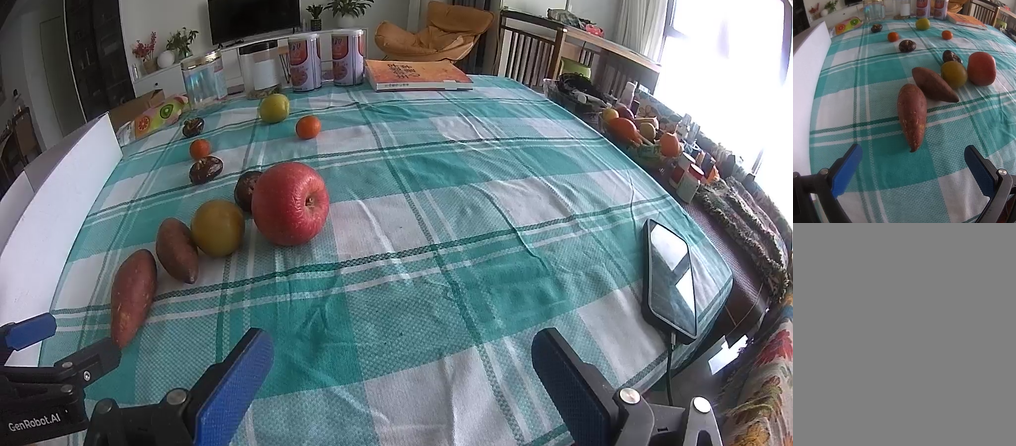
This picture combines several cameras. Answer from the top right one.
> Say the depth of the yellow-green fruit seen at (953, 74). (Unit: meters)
0.180 m or so.
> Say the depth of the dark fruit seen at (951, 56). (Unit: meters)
0.224 m or so.
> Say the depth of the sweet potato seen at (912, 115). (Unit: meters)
0.149 m or so.
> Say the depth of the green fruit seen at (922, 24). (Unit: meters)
0.336 m or so.
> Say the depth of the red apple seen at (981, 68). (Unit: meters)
0.175 m or so.
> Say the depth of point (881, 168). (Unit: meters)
0.144 m or so.
